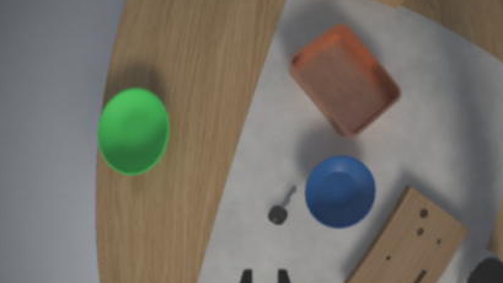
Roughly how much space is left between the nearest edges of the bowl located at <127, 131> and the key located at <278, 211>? 0.148 metres
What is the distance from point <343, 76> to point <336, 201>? 0.154 metres
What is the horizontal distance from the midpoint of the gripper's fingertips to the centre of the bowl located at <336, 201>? 0.078 metres
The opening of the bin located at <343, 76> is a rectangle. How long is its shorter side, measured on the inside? 0.084 metres
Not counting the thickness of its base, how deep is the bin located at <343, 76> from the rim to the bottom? 0.027 metres
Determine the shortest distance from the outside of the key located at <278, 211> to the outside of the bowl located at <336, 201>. 0.019 metres
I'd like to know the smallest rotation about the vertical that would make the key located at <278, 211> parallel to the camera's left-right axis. 59 degrees
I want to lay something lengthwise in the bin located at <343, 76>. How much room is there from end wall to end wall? 0.111 metres
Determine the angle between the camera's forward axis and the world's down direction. 7 degrees
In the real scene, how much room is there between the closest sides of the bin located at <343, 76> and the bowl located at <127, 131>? 0.157 metres
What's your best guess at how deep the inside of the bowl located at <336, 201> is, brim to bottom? 0.017 metres
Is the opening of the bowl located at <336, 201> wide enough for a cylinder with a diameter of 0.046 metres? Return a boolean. true
